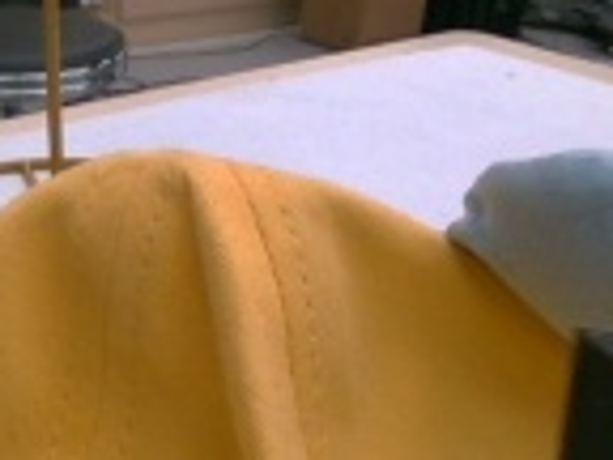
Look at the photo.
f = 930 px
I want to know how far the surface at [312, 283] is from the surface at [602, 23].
363.9 centimetres
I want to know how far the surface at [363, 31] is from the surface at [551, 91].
247.1 centimetres
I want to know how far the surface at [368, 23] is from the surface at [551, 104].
249.6 centimetres
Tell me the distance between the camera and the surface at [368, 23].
303.6 centimetres
